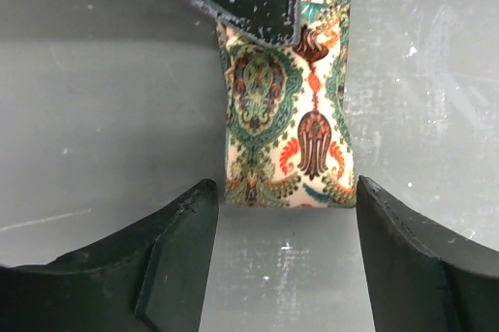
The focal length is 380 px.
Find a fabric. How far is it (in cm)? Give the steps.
Position in the image: (290, 155)
Edges: (221, 58), (346, 56)
Apparent size = √((346 − 221)² + (58 − 56)²) = 125 px
True size ≈ 4.4 cm
Depth = focal length × true size ÷ apparent size = 380 × 4.4 ÷ 125 = 13.4 cm
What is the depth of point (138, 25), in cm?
13.7
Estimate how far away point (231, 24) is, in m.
0.112
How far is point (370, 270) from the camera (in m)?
0.122
